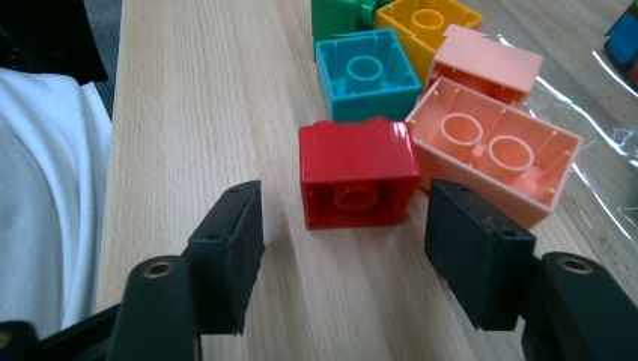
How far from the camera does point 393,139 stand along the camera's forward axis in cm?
9.1

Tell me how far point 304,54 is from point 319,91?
0.025m

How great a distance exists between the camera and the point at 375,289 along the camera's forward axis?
0.332ft

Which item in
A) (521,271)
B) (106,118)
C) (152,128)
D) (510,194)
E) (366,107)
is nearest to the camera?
(521,271)

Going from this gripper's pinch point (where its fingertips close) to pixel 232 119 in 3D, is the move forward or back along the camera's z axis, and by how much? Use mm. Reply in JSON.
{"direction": "forward", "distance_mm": 25}

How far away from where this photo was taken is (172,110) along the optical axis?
0.141 meters

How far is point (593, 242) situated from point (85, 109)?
273mm

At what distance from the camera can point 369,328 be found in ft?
0.314

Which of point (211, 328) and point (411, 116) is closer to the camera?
point (211, 328)

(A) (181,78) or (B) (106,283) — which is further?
(A) (181,78)

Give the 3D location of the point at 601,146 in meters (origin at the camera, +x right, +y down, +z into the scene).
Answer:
(0.109, -0.013, 0.125)

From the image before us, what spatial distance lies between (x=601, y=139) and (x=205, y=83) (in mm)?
166

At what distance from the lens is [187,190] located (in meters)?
0.121

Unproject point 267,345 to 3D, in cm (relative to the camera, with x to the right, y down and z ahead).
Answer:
(-1.5, 4.8, 9.4)

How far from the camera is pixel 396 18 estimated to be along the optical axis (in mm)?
136

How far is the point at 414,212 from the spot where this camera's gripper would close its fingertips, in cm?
2.5

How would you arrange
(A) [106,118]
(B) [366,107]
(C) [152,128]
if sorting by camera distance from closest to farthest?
(B) [366,107] → (C) [152,128] → (A) [106,118]

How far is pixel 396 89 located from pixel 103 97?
0.221m

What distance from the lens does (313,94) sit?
0.143 meters

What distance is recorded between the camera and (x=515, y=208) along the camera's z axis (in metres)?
0.092

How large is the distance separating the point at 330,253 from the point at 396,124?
0.046 metres

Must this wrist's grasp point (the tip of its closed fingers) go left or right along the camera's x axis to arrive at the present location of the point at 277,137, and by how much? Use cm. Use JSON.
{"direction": "left", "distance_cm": 2.5}

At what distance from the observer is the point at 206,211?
0.116m

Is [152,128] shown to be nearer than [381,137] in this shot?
No

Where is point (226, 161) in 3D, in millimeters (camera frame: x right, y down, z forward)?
(-36, -7, 127)

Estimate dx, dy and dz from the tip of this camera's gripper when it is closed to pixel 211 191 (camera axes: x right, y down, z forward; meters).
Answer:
(-0.048, -0.002, 0.008)

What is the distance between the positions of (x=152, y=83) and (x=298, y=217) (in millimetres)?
97
